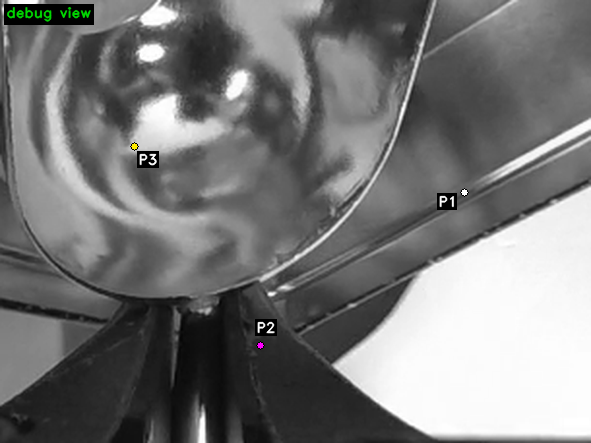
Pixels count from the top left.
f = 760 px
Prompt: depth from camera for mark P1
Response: About 17.6 centimeters.

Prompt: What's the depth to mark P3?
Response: About 11.1 centimeters.

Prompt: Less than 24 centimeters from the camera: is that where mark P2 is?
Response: Yes.

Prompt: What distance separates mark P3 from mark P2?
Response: About 3.5 centimeters.

